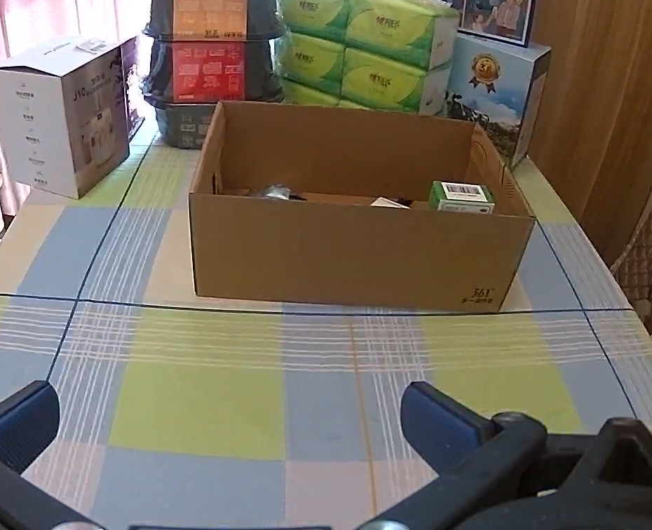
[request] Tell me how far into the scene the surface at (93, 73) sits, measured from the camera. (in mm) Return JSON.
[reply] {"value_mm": 584}
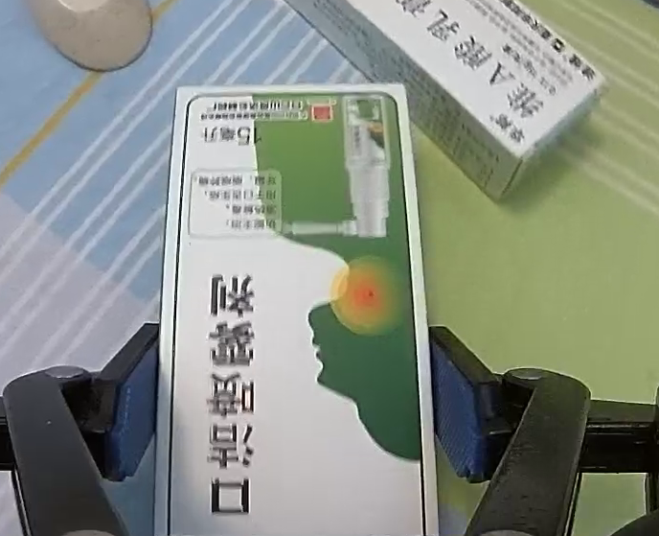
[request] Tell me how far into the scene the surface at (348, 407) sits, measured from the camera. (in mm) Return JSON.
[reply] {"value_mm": 124}
